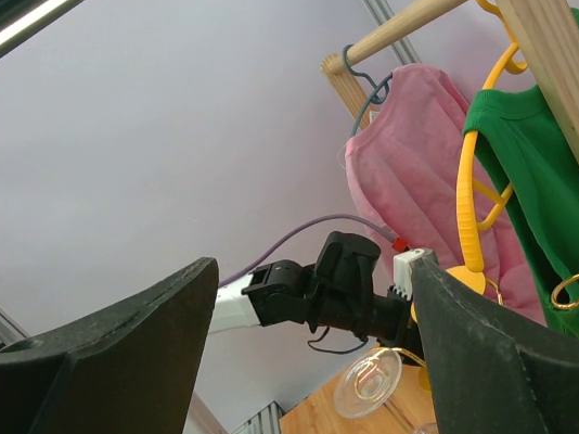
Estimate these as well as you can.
the green shirt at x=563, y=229 distance from fingertips:
316 mm.
